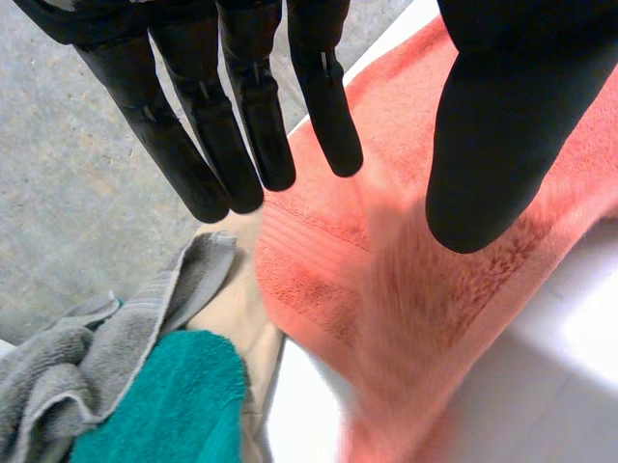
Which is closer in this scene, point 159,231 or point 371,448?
point 371,448

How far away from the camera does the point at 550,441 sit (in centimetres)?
13.5

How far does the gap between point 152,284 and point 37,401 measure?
10.4cm

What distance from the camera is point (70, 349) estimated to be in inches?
10.93

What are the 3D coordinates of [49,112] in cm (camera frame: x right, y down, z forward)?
(-34.6, -16.3, 49.9)

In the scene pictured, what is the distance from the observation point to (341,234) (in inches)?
10.58

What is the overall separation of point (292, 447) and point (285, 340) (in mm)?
67

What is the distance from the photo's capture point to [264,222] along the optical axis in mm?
320

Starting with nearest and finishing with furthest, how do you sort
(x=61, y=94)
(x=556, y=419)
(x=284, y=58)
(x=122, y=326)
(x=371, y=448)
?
(x=556, y=419) → (x=371, y=448) → (x=122, y=326) → (x=61, y=94) → (x=284, y=58)

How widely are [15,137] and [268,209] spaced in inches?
15.76

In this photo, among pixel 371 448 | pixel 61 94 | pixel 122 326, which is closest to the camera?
pixel 371 448

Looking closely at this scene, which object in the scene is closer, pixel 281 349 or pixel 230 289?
pixel 281 349

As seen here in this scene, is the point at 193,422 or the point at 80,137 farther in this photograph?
the point at 80,137

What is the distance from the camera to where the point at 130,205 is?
0.57 meters

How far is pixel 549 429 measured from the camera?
138mm

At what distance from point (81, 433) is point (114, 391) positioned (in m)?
0.03

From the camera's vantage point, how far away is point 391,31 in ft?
2.08

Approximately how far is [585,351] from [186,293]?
0.26 m

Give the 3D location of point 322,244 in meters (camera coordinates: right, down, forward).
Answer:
(0.009, 0.007, 0.273)

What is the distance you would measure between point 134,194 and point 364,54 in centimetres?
43.9

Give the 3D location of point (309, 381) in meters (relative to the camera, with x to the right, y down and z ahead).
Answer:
(0.000, 0.082, 0.210)

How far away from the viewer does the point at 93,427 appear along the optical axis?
227 millimetres

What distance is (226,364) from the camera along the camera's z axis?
0.22m
